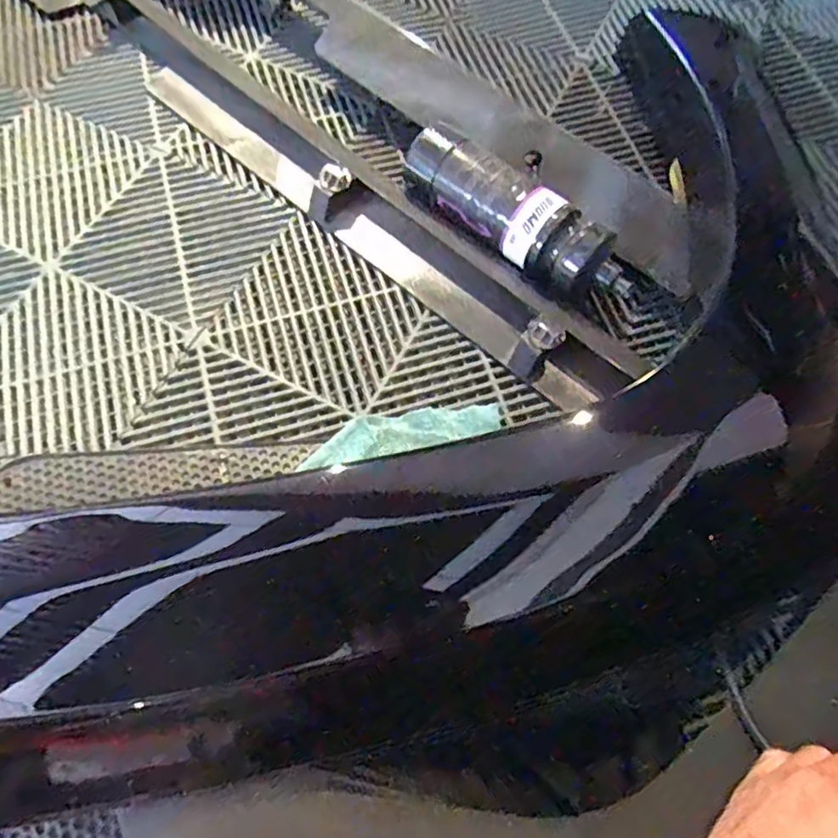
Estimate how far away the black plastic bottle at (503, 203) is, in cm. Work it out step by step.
Edge pixels: (412, 144), (627, 295)
Physical span: about 27.5 cm
Apparent span = sqrt((627 - 412)^2 + (295 - 144)^2) = 263 px
Focal length: about 630 px
Depth = focal length * physical span / apparent span = 630 * 27.5 / 263 = 65.9 cm
